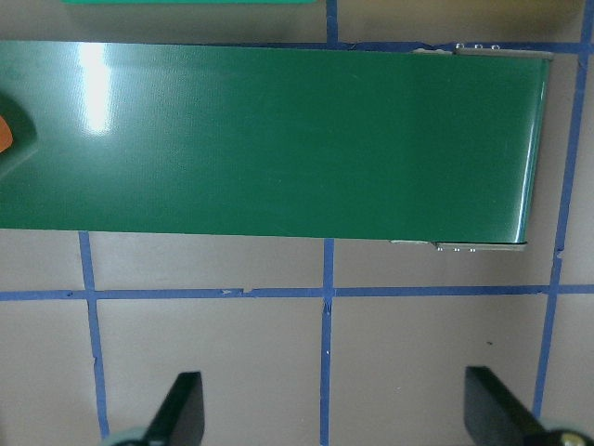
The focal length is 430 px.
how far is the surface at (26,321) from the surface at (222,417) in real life Approximately 9.2 inches.
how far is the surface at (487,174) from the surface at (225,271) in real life Approximately 10.4 inches.
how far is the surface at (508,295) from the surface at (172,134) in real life Approximately 14.6 inches.
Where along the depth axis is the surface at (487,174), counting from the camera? 14.1 inches or so.
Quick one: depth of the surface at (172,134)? 13.7 inches, roughly.
